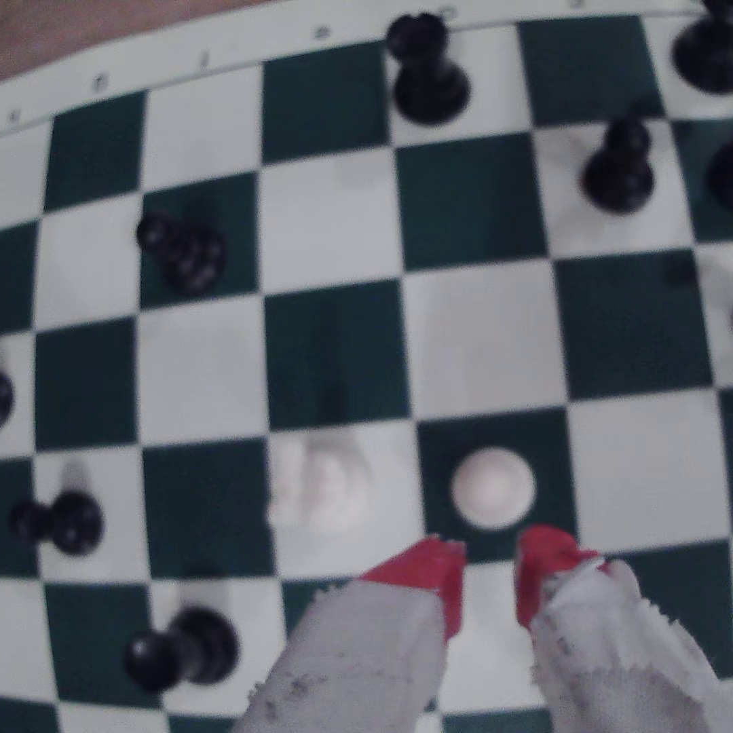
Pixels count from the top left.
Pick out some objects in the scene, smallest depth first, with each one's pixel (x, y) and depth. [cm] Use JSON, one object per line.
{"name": "white chess piece", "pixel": [322, 488], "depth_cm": 18.4}
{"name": "white chess piece", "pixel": [493, 489], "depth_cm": 18.6}
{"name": "black chess piece", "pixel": [200, 647], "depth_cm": 18.7}
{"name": "black chess piece", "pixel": [619, 178], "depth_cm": 19.5}
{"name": "black chess piece", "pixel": [74, 522], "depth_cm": 19.6}
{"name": "black chess piece", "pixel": [429, 88], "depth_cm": 20.2}
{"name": "black chess piece", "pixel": [191, 260], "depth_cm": 20.5}

